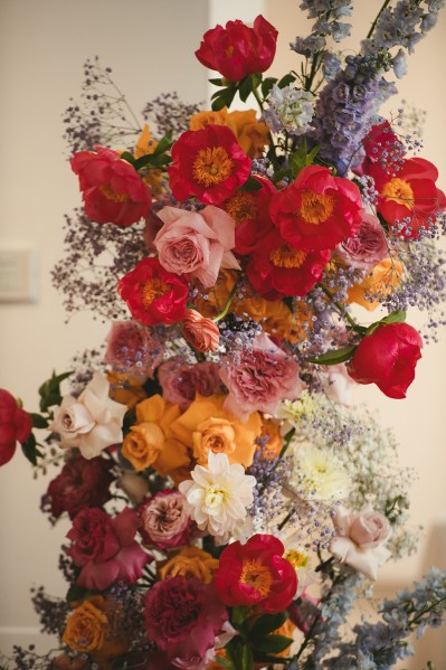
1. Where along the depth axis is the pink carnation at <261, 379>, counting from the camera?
Roughly 134.4cm from the viewpoint.
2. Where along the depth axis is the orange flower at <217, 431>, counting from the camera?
Roughly 135.7cm from the viewpoint.
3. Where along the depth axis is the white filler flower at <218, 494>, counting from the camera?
Roughly 130.1cm from the viewpoint.
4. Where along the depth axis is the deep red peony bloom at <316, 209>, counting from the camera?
Roughly 124.6cm from the viewpoint.
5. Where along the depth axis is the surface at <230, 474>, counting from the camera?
Roughly 130.5cm from the viewpoint.
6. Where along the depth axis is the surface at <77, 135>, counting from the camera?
Roughly 145.5cm from the viewpoint.
